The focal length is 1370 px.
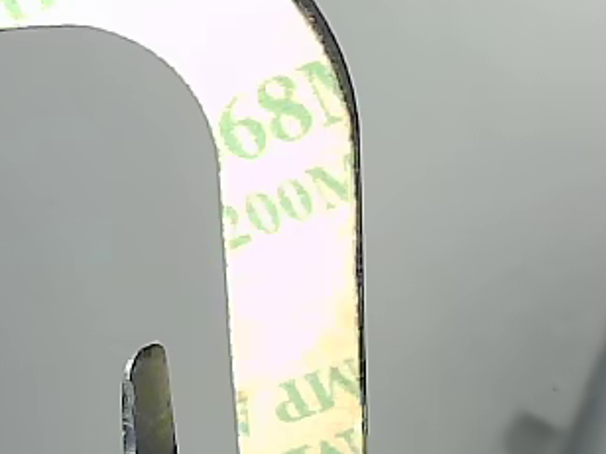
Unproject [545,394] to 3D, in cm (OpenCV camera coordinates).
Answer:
(3.9, 2.7, 21.4)

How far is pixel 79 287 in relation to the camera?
0.25 metres

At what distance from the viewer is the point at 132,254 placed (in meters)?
0.24

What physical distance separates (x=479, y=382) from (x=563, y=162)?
39mm

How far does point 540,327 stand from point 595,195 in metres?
0.02

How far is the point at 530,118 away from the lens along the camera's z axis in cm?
20.7

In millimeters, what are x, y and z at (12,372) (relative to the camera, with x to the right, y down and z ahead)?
(-57, 28, 260)

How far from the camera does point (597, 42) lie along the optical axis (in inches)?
7.89

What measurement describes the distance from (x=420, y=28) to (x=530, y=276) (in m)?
0.04

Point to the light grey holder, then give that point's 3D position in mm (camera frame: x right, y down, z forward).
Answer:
[522, 56], at (33, -26, 206)

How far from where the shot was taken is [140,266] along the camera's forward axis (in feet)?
0.80

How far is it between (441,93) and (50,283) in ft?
0.28

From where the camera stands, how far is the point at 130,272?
244 mm

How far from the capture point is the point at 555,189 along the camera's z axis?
0.681 feet

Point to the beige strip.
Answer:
[296,254]

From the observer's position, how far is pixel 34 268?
0.831 ft
